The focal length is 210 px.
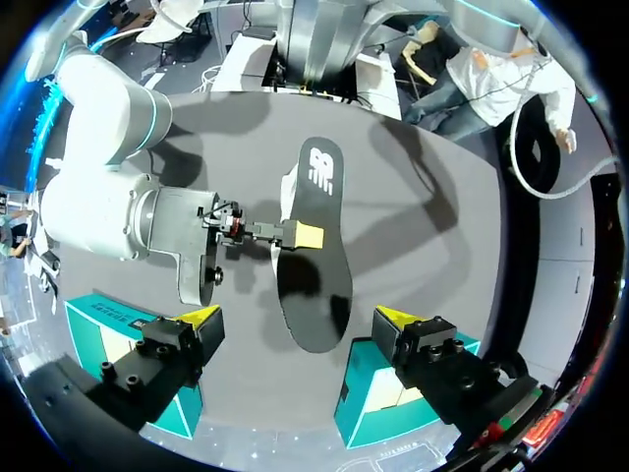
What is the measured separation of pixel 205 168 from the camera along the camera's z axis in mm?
427

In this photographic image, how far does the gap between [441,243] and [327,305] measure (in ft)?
1.532

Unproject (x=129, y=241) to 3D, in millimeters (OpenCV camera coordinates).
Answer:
(-172, 6, 147)

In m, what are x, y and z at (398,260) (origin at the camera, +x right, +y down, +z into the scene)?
(0.230, 0.063, 0.488)

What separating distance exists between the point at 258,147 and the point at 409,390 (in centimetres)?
84.6

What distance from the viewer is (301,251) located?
0.737 ft

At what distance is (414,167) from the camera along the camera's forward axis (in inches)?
19.88

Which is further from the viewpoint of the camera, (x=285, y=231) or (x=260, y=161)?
(x=260, y=161)

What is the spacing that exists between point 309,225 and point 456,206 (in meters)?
0.558

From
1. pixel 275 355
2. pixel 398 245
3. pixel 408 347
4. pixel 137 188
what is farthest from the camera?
pixel 398 245

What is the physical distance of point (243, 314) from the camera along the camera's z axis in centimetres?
43.0

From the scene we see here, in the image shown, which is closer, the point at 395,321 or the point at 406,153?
the point at 395,321

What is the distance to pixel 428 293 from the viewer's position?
501mm

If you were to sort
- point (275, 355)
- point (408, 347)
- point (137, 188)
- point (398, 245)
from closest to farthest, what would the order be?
point (408, 347), point (137, 188), point (275, 355), point (398, 245)

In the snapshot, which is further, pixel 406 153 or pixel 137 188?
pixel 406 153

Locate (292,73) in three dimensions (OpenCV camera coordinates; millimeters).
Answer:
(-64, -690, 689)

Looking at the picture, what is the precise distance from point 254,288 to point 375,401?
20.25 inches

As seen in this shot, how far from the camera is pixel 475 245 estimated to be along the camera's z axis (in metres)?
0.539

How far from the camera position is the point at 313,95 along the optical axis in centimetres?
67.5

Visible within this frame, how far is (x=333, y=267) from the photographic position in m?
0.233

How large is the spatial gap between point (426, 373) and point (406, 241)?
0.490 m

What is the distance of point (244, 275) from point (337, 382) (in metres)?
0.377

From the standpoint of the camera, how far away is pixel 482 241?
21.50 inches
